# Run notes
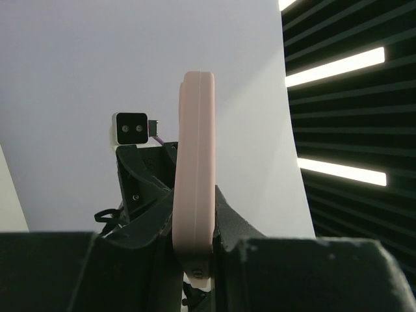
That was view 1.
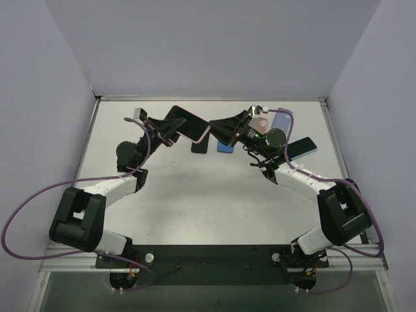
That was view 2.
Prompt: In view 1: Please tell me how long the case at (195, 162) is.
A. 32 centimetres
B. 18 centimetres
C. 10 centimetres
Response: C

